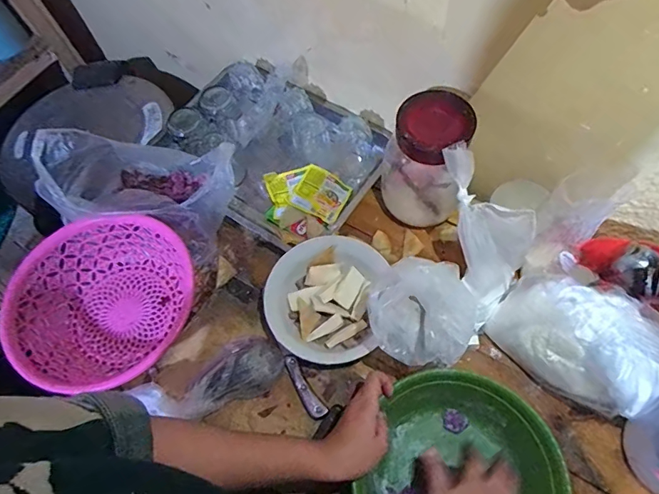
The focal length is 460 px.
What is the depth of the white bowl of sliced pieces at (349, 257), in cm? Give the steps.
Opposite edges: (326, 235), (326, 365)
True size ≈ 19.1 cm
Apparent size = 365 - 235 = 130 px
Distance = focal length · true size / apparent size = 460 · 19.1 / 130 = 67.6 cm
